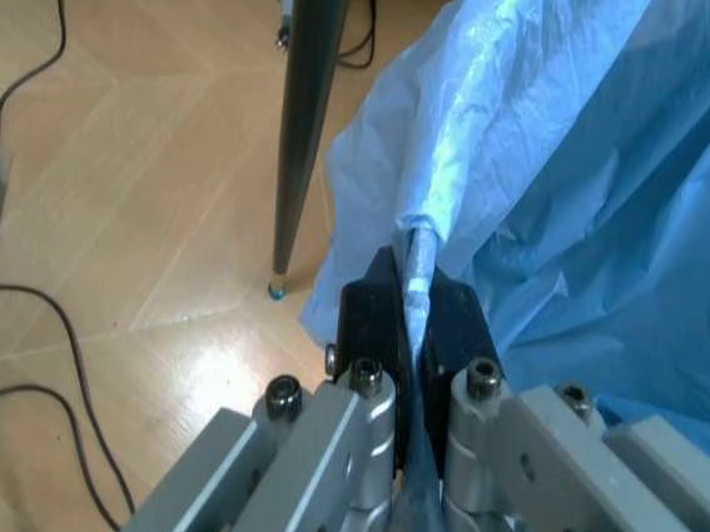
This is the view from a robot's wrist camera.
**Question:** Does the gap between the lens and pixel (10,83) exceed 60 cm?
A. Yes
B. No
**Answer:** A

**Question:** Looking at this photo, is pixel (386,16) farther from the camera than pixel (256,379)?
A. Yes
B. No
**Answer:** A

**Question:** Depth-wise, which is further back, pixel (584,65) or pixel (580,304)?
A. pixel (580,304)
B. pixel (584,65)
**Answer:** A

**Question:** Pixel (35,260) vs pixel (288,118), which is nearer the lens?
A. pixel (288,118)
B. pixel (35,260)
**Answer:** A

